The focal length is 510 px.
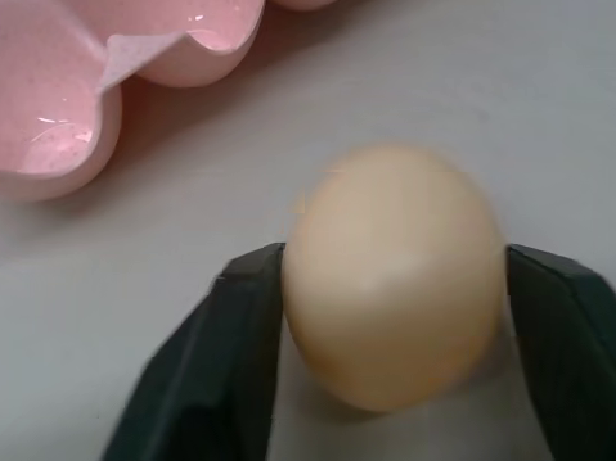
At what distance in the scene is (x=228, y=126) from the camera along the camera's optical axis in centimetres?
14.0

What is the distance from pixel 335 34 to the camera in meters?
0.159

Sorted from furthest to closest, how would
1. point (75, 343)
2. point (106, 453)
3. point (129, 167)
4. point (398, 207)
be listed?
point (129, 167), point (75, 343), point (398, 207), point (106, 453)

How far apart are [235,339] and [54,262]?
0.226ft

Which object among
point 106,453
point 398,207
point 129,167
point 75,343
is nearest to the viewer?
point 106,453

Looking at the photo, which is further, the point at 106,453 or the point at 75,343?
the point at 75,343

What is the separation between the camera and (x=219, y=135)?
13.8 centimetres

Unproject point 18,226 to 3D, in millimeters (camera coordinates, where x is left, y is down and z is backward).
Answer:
(69, -1, -126)

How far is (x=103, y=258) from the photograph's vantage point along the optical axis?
4.72 inches

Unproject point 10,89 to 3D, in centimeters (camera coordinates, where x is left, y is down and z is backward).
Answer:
(7.1, -3.4, -12.6)

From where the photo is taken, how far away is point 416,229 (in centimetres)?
8.0

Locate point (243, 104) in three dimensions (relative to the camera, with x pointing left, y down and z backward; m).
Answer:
(0.018, -0.035, -0.144)

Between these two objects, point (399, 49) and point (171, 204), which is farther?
point (399, 49)

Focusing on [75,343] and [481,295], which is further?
[75,343]

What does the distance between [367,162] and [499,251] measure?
28 mm

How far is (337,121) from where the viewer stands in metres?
0.138

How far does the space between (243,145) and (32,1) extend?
0.057 meters

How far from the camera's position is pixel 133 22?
13.5cm

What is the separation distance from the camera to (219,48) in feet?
0.417

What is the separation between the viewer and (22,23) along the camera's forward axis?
0.122 metres

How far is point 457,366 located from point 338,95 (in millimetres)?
88

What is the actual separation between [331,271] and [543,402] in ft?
0.136

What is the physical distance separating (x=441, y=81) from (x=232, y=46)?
60 millimetres
